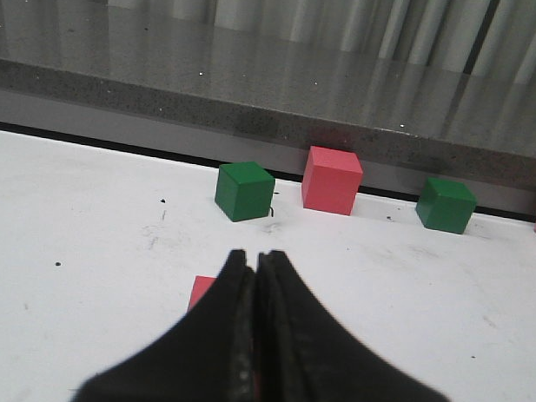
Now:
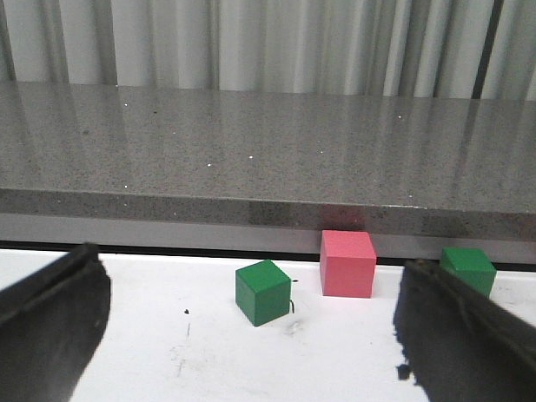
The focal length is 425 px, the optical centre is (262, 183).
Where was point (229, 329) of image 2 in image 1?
[206, 220]
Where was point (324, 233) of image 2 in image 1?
[312, 148]
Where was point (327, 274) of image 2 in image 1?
[311, 184]
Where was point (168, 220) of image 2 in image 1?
[151, 115]
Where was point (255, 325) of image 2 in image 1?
[233, 220]
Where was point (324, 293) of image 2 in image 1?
[304, 206]
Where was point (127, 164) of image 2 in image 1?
[113, 59]
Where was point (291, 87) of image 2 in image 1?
[288, 36]
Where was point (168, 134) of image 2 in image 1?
[158, 46]
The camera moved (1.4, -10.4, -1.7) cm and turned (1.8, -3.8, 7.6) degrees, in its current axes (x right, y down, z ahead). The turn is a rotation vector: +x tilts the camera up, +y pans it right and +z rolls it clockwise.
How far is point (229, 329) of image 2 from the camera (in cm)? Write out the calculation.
In image 1: (206, 220)
Lens distortion: small
Corrected for the turn = (206, 220) rotated by (-1.8, 3.8, -7.6) degrees = (240, 238)
Disparity in y = 238 - 329 = -91 px
Pixels from centre = 238 - 183 = 55 px
Depth = (focal length × move down - pixels from centre × move ahead) / disparity = (425 × (-10.4) - 55 × (-1.7)) / (-91) = (-4420 - (-93.5)) / (-91) = -4326.5 / (-91) = 47.5 cm
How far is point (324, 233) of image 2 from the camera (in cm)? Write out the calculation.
In image 1: (312, 148)
Lens distortion: small
Corrected for the turn = (312, 148) rotated by (-1.8, 3.8, -7.6) degrees = (336, 153)
Disparity in y = 153 - 233 = -80 px
Pixels from centre = 153 - 183 = -30 px
Depth = (focal length × move down - pixels from centre × move ahead) / disparity = (425 × (-10.4) - (-30) × (-1.7)) / (-80) = (-4420 - 51) / (-80) = -4471 / (-80) = 55.9 cm
